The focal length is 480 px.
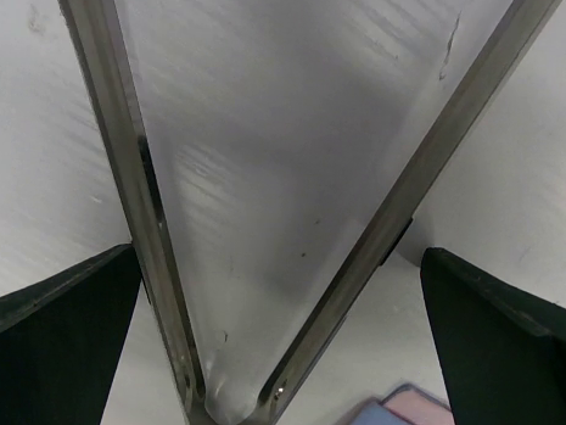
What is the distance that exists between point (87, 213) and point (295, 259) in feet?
0.216

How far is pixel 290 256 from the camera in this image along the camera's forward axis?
0.497 feet

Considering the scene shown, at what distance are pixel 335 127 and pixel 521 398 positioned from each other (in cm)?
8.1

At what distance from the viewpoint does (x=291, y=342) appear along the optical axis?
16.7 centimetres

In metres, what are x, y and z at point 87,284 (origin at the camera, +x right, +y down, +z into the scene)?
(-0.048, 0.017, 0.118)

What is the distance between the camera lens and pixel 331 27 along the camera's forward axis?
0.398ft

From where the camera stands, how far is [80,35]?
125mm

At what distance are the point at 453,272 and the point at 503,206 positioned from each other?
0.037m

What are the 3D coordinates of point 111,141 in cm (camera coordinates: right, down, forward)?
(-4.9, -2.0, 13.7)

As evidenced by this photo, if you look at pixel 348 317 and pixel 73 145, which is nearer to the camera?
pixel 73 145

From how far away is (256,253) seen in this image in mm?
151

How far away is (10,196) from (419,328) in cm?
13.8

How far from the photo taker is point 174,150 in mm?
138

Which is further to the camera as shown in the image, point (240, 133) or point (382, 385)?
point (382, 385)

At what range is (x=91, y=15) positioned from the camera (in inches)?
4.81

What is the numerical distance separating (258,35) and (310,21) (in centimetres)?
1.4

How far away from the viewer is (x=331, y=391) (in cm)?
17.5

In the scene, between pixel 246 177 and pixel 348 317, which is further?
pixel 348 317

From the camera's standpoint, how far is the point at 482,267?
15.0cm

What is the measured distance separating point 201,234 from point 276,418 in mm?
82

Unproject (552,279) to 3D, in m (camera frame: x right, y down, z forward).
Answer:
(0.088, 0.022, 0.152)
